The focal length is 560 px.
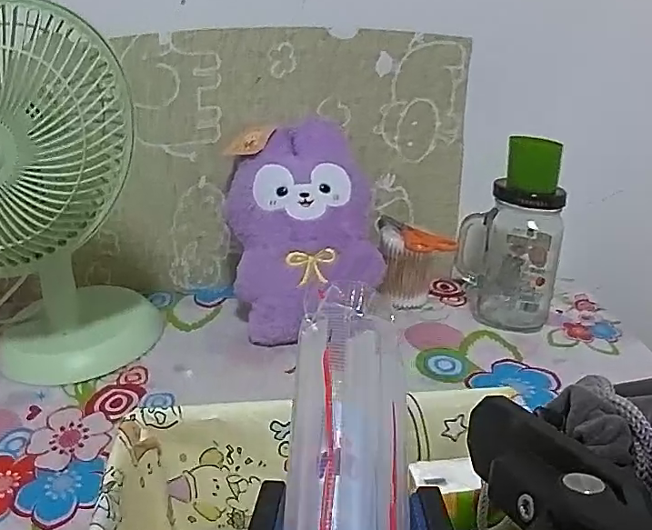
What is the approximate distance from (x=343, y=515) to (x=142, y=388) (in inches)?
15.14

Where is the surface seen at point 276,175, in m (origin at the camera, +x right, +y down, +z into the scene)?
(-0.046, -0.085, 0.522)

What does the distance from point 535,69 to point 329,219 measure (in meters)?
0.31

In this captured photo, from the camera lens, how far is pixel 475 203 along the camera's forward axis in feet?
2.09

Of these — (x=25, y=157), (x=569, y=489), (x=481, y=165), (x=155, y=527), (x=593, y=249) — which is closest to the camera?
(x=569, y=489)

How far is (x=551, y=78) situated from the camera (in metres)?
0.59

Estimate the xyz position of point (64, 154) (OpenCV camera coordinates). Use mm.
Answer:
(-181, -82, 355)

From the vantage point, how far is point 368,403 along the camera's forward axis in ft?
0.36

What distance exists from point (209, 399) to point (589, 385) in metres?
0.36

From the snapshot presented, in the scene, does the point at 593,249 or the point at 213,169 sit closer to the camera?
the point at 213,169

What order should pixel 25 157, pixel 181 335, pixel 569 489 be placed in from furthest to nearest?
1. pixel 181 335
2. pixel 25 157
3. pixel 569 489

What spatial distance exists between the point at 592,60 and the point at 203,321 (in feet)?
1.76

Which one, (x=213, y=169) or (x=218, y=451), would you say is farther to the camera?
(x=213, y=169)

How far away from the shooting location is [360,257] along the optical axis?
513 millimetres

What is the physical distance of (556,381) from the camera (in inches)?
17.56

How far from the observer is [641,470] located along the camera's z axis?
0.310 feet

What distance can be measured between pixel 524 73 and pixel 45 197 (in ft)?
1.66

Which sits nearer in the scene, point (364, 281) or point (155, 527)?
point (155, 527)

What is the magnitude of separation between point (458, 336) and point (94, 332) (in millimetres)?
342

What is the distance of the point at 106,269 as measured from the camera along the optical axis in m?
0.61

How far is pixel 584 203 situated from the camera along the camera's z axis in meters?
0.65

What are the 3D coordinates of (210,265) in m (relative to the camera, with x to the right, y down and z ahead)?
(-0.130, -0.002, 0.623)

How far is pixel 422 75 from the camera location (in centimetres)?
57.8
